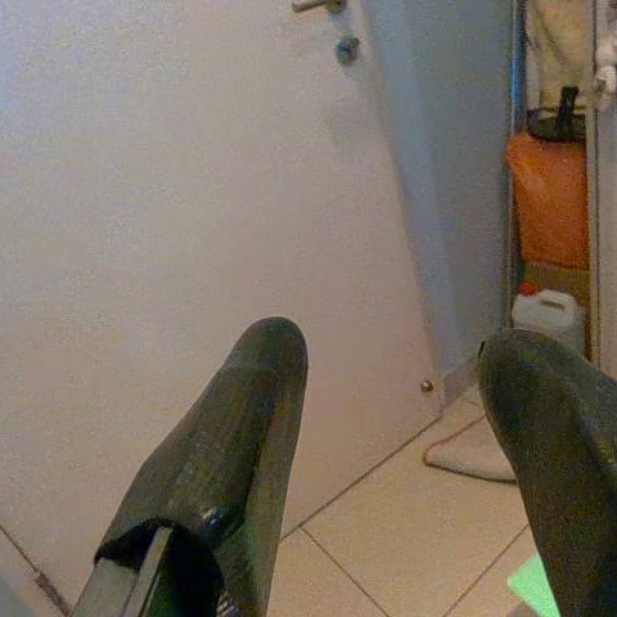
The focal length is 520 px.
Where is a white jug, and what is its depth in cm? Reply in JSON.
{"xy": [549, 320], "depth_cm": 122.2}
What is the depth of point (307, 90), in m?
0.887
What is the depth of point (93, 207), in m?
0.731
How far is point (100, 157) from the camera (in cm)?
72.1
